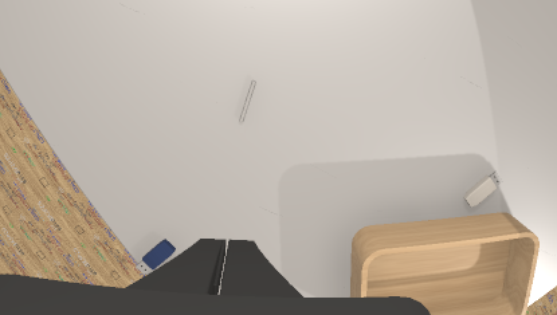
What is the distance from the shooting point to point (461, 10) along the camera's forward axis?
41.0 cm

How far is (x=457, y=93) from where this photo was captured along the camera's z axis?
1.415 feet

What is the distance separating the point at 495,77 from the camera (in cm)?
42.9

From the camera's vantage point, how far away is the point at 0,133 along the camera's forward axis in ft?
4.247

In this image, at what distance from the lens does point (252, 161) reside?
1.448ft

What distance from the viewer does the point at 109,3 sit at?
397 mm

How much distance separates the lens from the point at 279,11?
0.406 metres

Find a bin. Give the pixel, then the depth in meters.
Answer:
(450, 271), 0.479 meters

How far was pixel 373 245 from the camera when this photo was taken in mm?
423

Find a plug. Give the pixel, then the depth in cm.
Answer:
(156, 256), 45.6 cm
